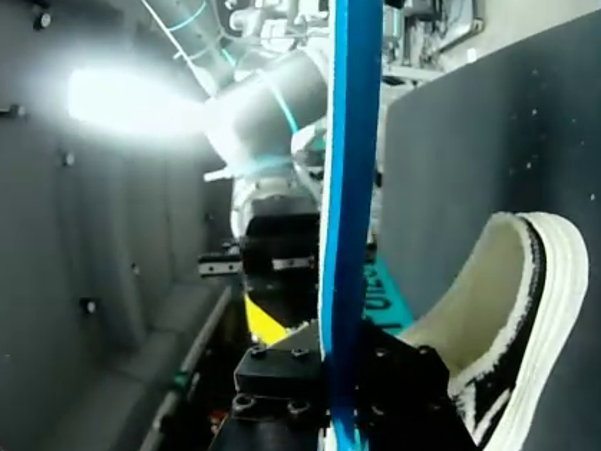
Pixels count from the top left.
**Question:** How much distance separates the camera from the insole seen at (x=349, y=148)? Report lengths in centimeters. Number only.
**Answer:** 5.9

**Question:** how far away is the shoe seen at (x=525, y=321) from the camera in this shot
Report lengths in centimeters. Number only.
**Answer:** 12.7

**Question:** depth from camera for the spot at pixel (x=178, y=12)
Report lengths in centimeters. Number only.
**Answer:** 42.7

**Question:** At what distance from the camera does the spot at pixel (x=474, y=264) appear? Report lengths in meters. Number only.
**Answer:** 0.181

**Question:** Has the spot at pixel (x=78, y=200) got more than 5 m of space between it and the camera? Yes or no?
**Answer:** no

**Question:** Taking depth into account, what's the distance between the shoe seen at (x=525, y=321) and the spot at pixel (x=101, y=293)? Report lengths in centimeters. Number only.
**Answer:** 331.1

